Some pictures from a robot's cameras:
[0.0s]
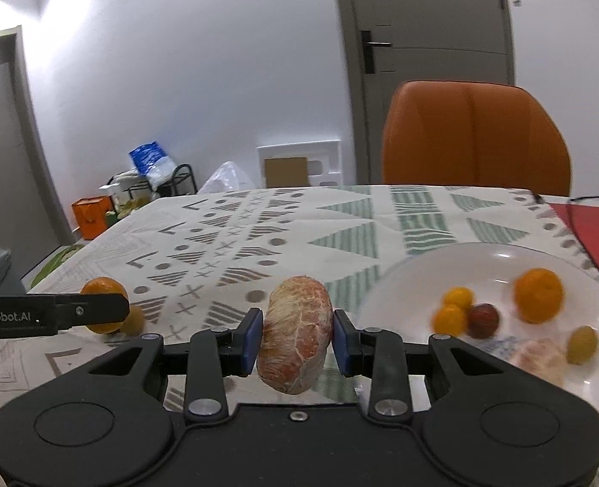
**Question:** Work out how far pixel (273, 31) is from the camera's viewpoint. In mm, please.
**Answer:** approx. 1370 millimetres

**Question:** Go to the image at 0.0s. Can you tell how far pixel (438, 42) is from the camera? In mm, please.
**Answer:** approx. 1214 millimetres

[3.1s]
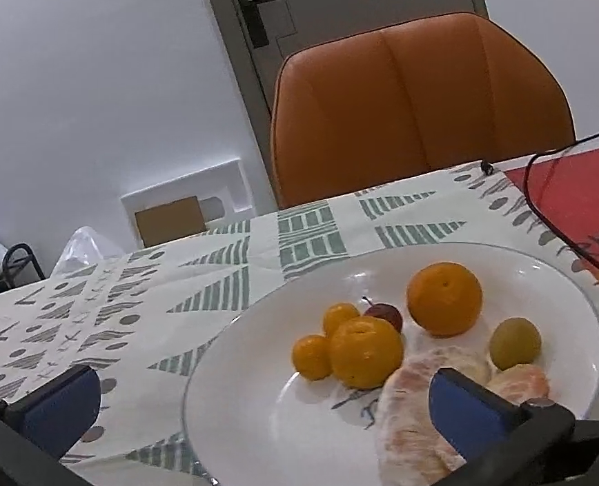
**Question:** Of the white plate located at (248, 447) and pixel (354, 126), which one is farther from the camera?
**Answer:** pixel (354, 126)

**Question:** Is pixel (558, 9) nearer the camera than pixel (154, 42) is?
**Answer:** yes

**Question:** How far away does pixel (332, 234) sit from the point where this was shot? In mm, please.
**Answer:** approx. 459 millimetres

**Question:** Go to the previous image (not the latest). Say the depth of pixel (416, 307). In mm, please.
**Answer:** approx. 214 millimetres

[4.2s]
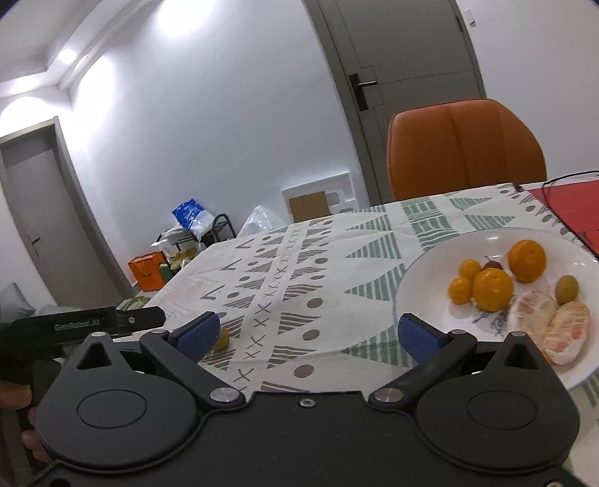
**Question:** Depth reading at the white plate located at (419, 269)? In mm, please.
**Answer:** approx. 252 millimetres

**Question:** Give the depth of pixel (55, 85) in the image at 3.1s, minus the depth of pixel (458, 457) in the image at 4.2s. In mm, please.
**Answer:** 1599 millimetres

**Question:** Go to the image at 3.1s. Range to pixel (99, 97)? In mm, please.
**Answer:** approx. 1658 millimetres

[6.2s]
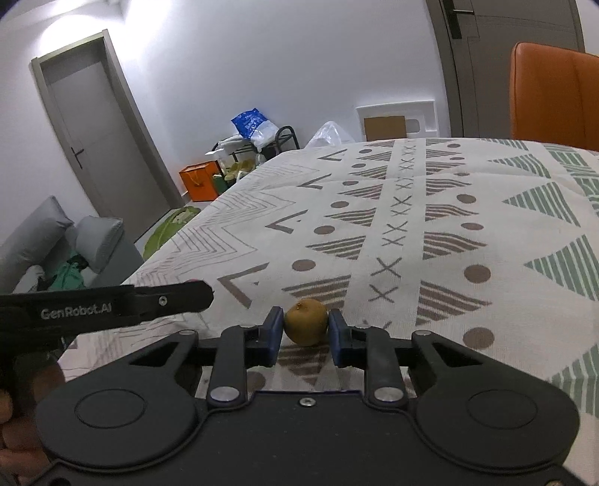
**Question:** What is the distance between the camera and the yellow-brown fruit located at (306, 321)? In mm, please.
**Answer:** approx. 127 millimetres

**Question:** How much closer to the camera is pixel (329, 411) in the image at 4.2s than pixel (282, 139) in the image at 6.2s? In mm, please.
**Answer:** 1663 millimetres

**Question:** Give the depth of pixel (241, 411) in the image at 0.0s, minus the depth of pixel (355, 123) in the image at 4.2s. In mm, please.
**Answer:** -1459 millimetres

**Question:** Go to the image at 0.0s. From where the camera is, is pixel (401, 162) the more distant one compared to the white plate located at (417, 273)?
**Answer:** yes

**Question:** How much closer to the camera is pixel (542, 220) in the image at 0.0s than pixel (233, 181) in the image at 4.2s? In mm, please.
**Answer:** 1546 millimetres

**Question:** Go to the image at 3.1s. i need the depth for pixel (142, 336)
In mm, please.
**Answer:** approx. 389 millimetres

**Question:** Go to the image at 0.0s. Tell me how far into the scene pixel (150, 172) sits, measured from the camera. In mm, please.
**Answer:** approx. 1719 millimetres

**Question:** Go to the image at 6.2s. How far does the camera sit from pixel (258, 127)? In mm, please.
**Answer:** approx. 1697 millimetres

